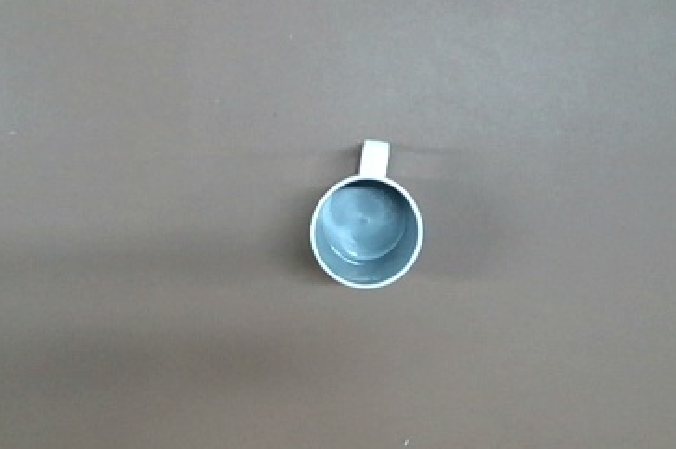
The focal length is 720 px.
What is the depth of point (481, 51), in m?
0.59
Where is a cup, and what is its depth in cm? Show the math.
Position in the image: (366, 223)
Edges: (343, 180), (390, 283)
Apparent size = sqrt((390 - 343)**2 + (283 - 180)**2) = 113 px
Physical size ~ 9.4 cm
Depth = focal length * physical size / apparent size = 720 * 9.4 / 113 = 59.9 cm
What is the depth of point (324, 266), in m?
0.58
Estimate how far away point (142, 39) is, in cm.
60.8
